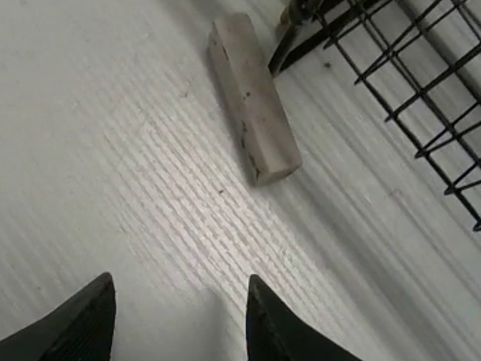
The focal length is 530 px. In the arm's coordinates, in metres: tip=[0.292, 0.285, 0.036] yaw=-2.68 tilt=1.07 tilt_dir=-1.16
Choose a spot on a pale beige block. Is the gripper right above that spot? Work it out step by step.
Pale beige block: pixel (254, 116)
Where the gripper would land: (174, 292)
Error right in the picture: about 0.023 m
Error up in the picture: about 0.053 m
Picture right, in the arm's axes = (cos(yaw), sin(yaw)) = (cos(-2.68), sin(-2.68)) = (-0.895, -0.445)
Picture up, in the arm's axes = (-sin(yaw), cos(yaw)) = (0.445, -0.895)
Move = error right * picture right + error up * picture up = 0.023 * (-0.895, -0.445) + 0.053 * (0.445, -0.895) = (0.003, -0.058) m
Goal = tip + move = (0.292, 0.285) + (0.003, -0.058) = (0.295, 0.227) m
Distance to move = sqrt(0.003^2 + (-0.058)^2) = 0.058 m
Lined up (within 0.02 m)? 0.058 >= 0.02, so no
